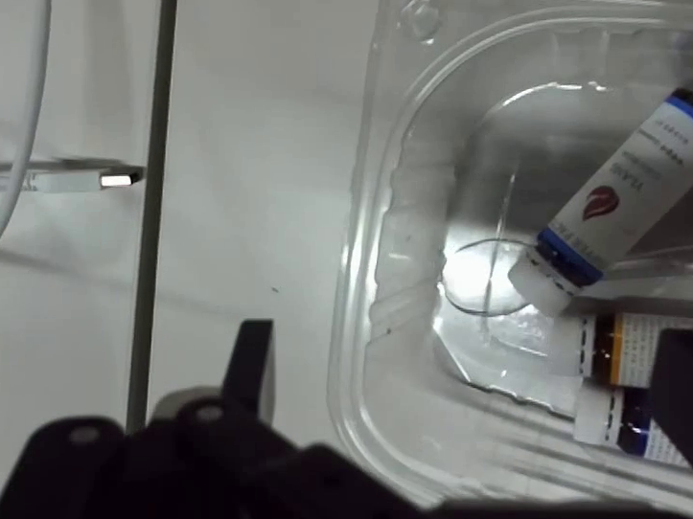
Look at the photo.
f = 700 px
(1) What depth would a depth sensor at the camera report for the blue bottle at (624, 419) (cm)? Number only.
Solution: 22.8
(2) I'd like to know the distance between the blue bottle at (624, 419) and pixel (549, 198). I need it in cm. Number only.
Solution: 7.8
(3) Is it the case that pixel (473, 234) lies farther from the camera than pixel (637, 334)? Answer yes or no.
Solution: yes
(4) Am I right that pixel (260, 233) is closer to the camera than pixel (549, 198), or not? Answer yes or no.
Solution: no
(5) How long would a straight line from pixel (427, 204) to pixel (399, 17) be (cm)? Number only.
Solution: 6.8
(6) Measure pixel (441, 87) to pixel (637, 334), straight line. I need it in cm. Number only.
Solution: 10.7
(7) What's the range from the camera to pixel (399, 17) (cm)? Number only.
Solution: 25.3
